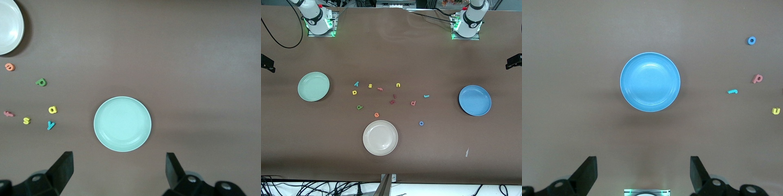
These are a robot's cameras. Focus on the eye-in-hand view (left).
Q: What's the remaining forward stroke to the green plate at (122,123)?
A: Close to 393 mm.
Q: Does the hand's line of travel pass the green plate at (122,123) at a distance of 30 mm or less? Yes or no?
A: no
